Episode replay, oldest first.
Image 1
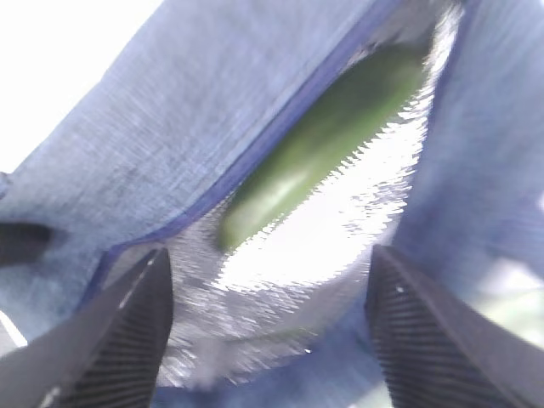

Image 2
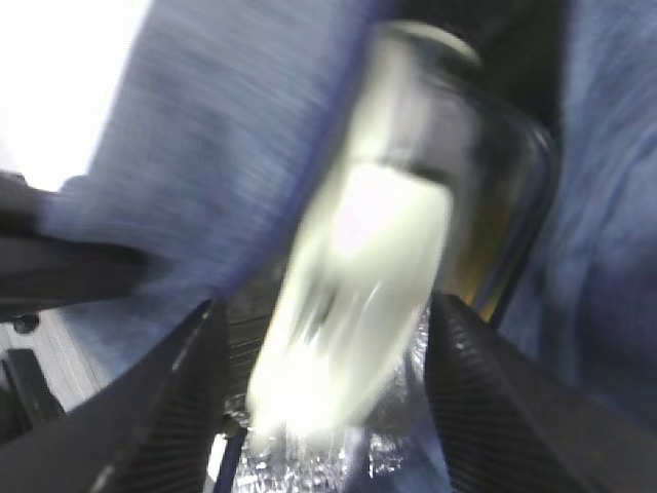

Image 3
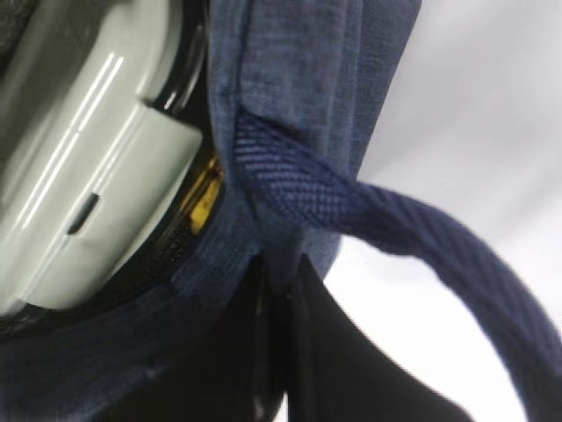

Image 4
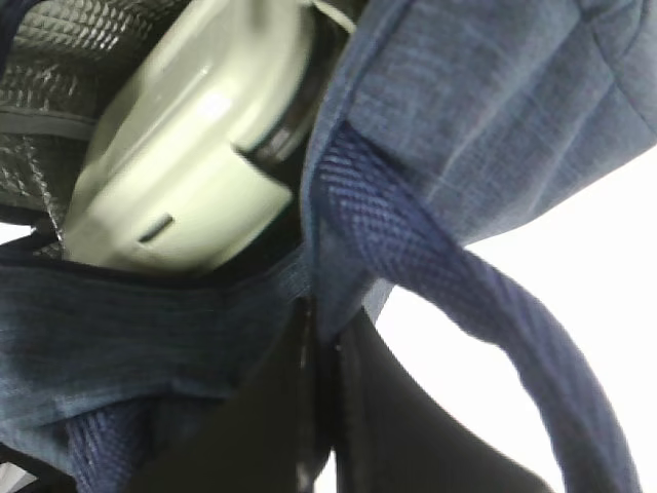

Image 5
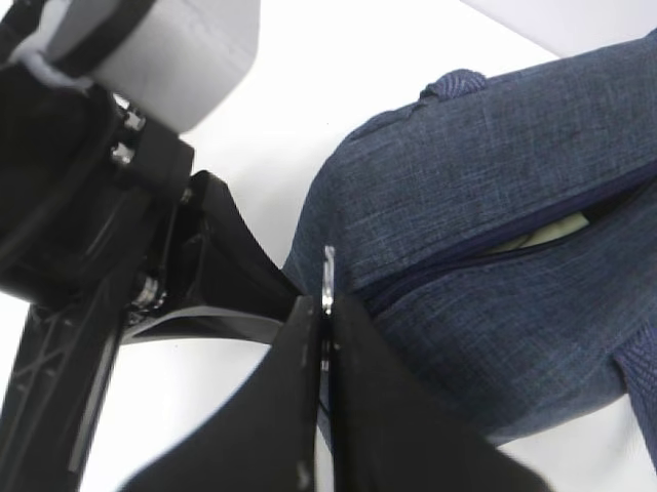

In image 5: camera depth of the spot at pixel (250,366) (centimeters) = 31
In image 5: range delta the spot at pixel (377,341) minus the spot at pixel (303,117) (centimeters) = -34
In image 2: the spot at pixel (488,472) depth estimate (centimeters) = 8
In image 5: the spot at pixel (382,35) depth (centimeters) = 51
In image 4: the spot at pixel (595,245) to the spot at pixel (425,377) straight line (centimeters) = 11
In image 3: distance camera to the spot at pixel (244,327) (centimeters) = 8
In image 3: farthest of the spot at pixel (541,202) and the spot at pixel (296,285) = spot at pixel (541,202)
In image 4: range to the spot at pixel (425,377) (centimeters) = 28
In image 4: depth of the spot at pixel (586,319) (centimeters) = 25
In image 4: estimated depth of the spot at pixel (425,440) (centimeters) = 7
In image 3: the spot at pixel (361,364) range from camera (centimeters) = 7
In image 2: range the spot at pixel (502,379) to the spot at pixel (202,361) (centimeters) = 5
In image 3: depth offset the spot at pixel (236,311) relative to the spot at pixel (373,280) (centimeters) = -15
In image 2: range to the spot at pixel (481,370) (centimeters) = 9
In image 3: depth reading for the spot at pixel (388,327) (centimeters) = 24
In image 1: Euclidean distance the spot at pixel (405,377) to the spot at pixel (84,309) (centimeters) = 7
